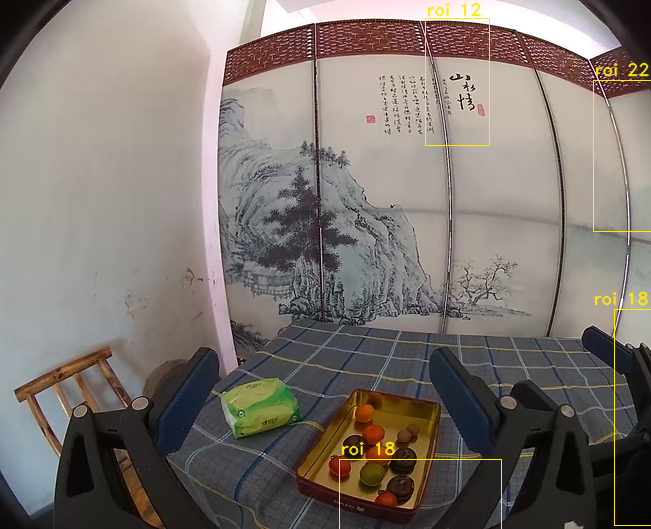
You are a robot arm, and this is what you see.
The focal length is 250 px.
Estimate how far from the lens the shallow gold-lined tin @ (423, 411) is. 405 mm
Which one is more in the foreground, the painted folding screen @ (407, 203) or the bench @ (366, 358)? the bench
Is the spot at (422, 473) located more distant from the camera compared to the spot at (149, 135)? no
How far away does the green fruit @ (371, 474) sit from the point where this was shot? 271 mm
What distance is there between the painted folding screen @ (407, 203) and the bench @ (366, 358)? 560 mm
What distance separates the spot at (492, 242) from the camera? 769 mm
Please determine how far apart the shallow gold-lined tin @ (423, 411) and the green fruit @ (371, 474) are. 183 mm
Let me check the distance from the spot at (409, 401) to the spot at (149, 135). 1237 mm
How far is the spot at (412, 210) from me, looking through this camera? 852 mm
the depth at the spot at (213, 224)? 1088 mm
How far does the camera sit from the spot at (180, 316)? 990 mm
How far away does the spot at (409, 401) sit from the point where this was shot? 413 mm
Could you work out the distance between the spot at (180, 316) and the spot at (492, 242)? 1325 mm
